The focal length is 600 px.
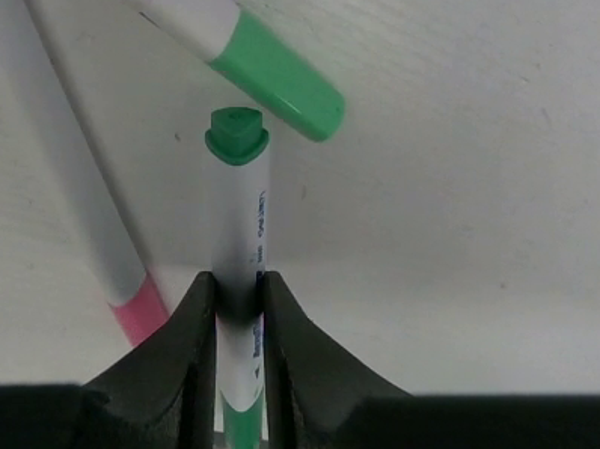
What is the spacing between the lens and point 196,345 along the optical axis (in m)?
0.096

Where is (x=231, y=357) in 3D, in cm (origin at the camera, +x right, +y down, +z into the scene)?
(-1.8, 3.5, 15.8)

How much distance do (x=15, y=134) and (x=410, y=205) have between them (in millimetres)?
95

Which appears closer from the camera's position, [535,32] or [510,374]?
[535,32]

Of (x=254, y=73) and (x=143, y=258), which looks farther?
(x=143, y=258)

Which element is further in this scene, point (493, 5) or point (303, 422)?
point (493, 5)

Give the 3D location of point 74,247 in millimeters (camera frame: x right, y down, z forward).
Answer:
(-57, 6, 145)

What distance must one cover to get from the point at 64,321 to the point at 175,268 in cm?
3.7

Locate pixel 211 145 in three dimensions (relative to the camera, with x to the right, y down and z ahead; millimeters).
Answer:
(-18, -16, 122)

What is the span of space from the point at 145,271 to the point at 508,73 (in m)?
0.099

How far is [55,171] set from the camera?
0.129m

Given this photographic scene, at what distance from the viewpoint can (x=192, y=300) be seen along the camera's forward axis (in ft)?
0.397

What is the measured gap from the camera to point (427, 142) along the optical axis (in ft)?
0.460

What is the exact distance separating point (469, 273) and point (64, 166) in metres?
0.112

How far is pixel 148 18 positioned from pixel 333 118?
0.138ft

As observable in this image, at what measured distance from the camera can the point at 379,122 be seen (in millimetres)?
135

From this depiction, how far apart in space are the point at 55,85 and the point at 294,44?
0.049 metres

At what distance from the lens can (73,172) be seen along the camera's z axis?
130 millimetres

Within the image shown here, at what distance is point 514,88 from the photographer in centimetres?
13.4

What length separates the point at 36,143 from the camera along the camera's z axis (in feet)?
0.406

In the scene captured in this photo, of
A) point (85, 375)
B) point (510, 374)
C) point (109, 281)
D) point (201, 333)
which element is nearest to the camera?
point (201, 333)

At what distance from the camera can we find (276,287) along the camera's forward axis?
13.0 centimetres

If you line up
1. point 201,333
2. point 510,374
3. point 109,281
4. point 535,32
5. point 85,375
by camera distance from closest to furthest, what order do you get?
point 201,333 → point 535,32 → point 109,281 → point 85,375 → point 510,374
